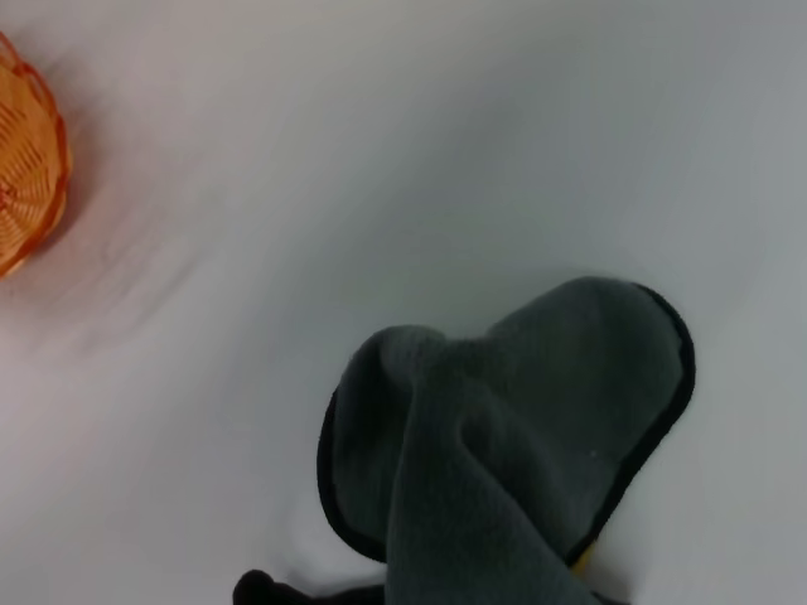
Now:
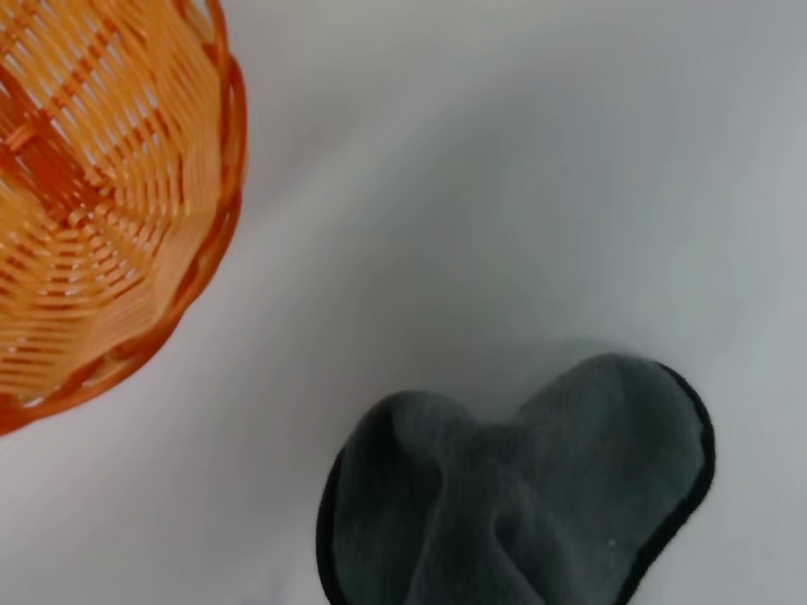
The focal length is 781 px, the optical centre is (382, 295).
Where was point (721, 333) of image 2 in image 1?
[698, 250]
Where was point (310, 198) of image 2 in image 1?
[290, 148]
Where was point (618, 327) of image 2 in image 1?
[596, 252]
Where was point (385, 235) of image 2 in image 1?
[364, 179]
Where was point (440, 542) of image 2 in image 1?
[411, 450]
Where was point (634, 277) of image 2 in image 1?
[610, 202]
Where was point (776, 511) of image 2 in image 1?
[759, 418]
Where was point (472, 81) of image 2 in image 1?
[439, 21]
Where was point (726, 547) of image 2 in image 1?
[712, 456]
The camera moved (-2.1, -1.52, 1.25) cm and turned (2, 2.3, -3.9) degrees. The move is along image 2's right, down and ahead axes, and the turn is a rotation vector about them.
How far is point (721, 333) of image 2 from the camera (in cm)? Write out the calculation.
Match in image 1: (698, 250)
Lens distortion: small
Without the rotation = (698, 250) rotated by (-2, -2.3, 3.9) degrees = (663, 298)
Shift in x = 663 - 721 = -58 px
Pixels from centre = 663 - 382 = 281 px
Depth = (focal length · move right - pixels from centre · move ahead) / shift = (781 · (-2.1) - 281 · 1.25) / (-58) = (-1640.1 - 351.25) / (-58) = -1991.35 / (-58) = 34.3 cm
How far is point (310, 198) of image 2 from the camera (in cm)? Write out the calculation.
Match in image 1: (290, 148)
Lens distortion: small
Without the rotation = (290, 148) rotated by (-2, -2.3, 3.9) degrees = (268, 168)
Shift in x = 268 - 310 = -42 px
Pixels from centre = 268 - 382 = -114 px
Depth = (focal length · move right - pixels from centre · move ahead) / shift = (781 · (-2.1) - (-114) · 1.25) / (-42) = (-1640.1 - (-142.5)) / (-42) = -1497.6 / (-42) = 35.7 cm
